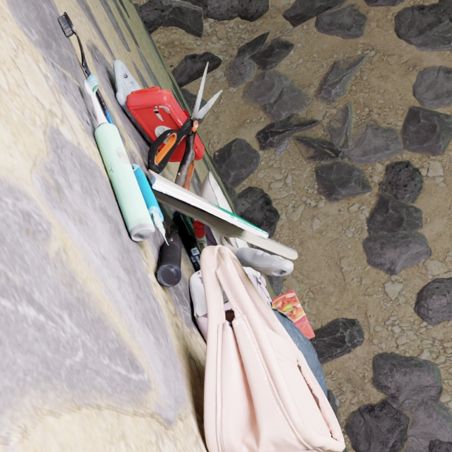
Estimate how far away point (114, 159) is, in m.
0.676
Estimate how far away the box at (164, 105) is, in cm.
107.0
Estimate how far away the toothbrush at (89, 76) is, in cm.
82.4
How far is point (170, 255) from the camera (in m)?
0.751
